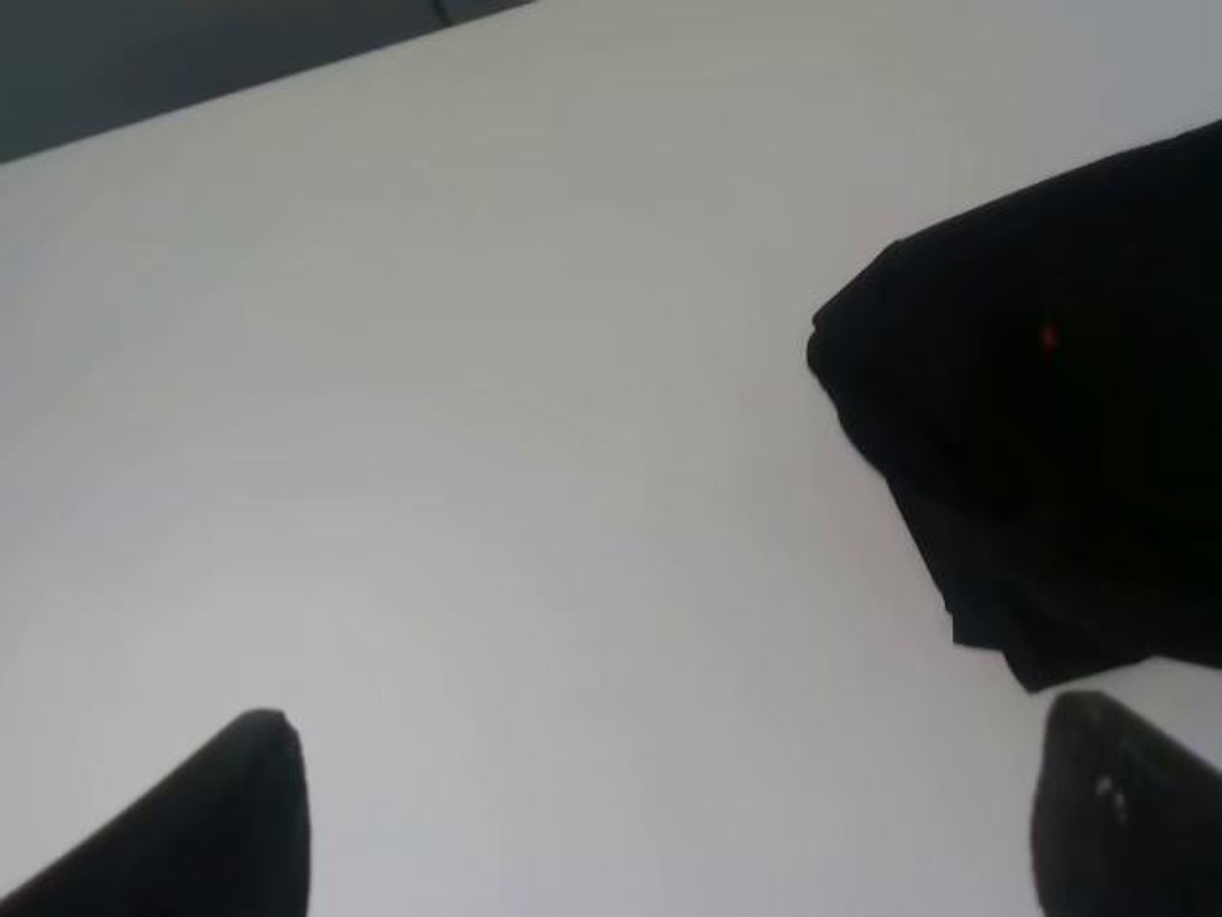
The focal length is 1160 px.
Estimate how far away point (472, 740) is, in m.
0.463
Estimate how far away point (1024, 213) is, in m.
0.442
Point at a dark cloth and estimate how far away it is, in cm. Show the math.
Position in the image: (1041, 432)
Edge pixels: (1013, 193), (1013, 669)
Size in the image = 669 − 193 = 476 px
Actual size ≈ 17.8 cm
Distance from the camera = focal length × actual size / size in the image = 1160 × 17.8 / 476 = 43.4 cm
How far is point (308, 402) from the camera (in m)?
0.490
